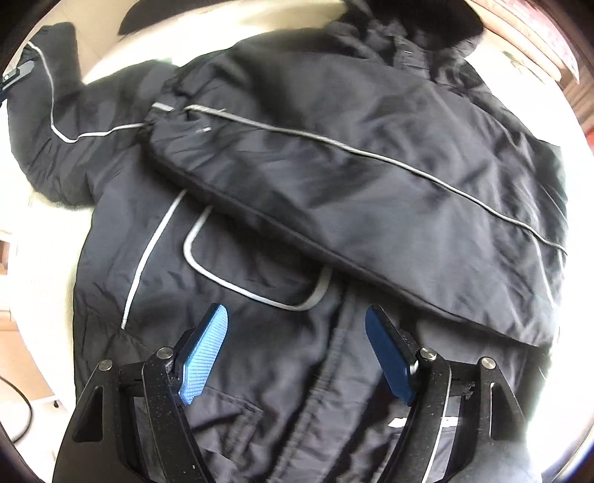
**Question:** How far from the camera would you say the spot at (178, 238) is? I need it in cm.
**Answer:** 17.4 cm

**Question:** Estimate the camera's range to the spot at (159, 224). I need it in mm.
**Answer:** 177 mm

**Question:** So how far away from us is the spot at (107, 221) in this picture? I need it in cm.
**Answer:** 18.0 cm

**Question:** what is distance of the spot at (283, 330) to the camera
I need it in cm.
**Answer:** 16.4 cm

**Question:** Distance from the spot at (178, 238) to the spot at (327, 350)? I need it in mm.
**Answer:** 152 mm

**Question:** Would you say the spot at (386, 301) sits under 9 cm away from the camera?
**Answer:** no

